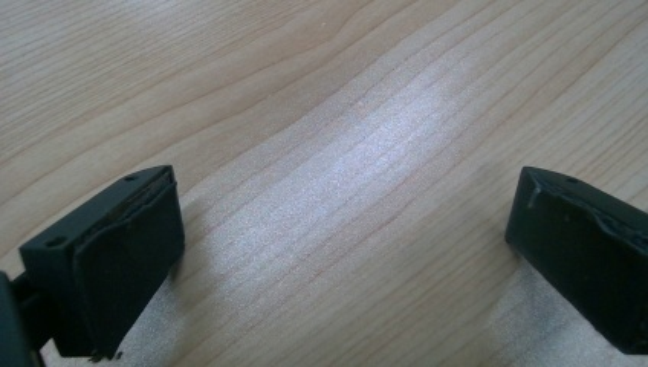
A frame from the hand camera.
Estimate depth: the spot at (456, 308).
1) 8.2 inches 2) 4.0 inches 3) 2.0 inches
2)
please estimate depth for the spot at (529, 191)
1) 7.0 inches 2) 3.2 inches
2)
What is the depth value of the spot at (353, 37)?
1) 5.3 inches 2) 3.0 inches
1)
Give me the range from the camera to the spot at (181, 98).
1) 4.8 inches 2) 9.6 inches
1)
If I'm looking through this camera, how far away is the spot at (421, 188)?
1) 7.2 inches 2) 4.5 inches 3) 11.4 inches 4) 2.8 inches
2)
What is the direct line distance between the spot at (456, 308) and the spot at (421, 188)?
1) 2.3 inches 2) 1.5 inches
2)
